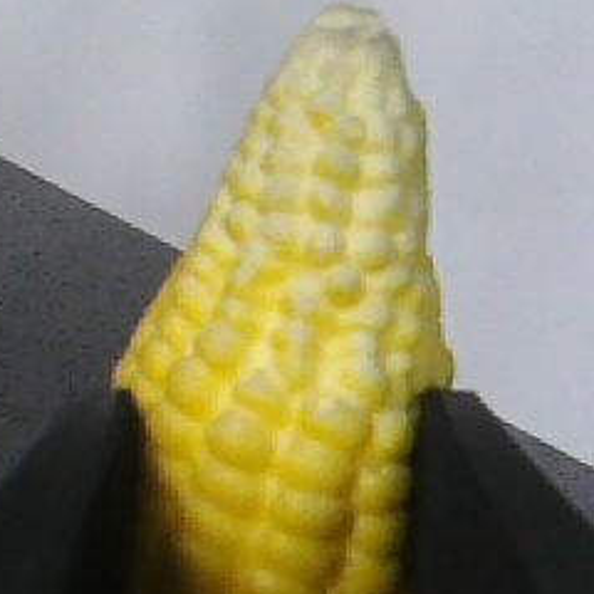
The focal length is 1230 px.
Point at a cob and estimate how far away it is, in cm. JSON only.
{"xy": [275, 367], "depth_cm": 10.3}
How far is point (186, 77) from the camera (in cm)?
65.8
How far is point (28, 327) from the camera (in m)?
0.651
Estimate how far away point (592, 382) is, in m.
0.578
